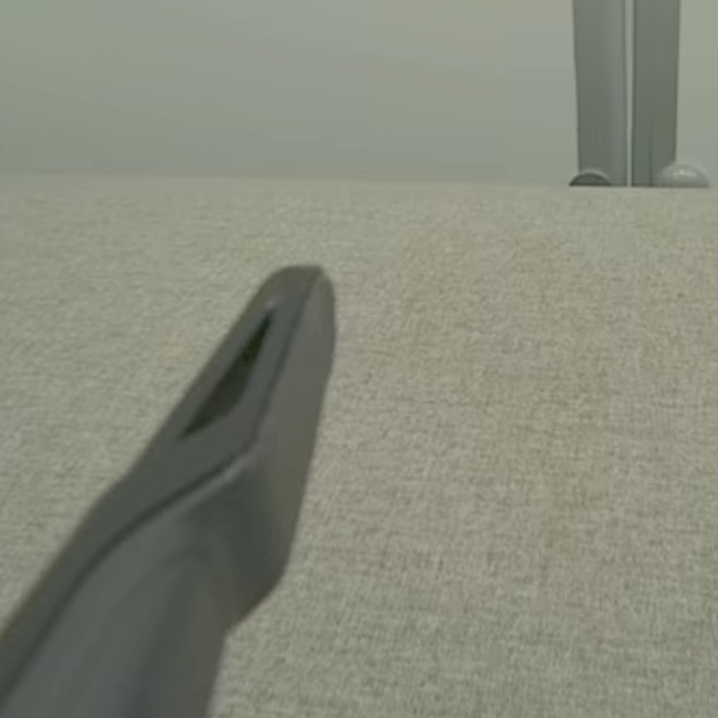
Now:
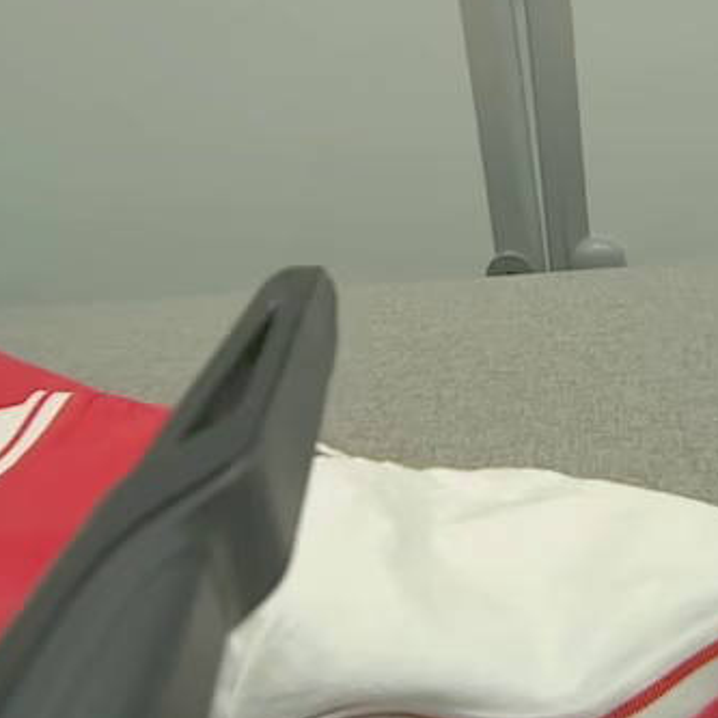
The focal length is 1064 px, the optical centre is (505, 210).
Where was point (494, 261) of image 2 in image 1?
[578, 177]
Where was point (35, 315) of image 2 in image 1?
[123, 185]
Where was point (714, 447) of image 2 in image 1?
out of view
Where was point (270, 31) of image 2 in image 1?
out of view
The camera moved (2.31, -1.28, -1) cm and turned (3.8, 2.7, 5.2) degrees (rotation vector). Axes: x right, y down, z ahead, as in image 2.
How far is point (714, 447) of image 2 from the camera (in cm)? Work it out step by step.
In image 1: out of view, so can't triangulate
Depth ≈ 34.6 cm
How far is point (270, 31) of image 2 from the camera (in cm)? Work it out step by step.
In image 1: out of view, so can't triangulate
Depth ≈ 74.6 cm
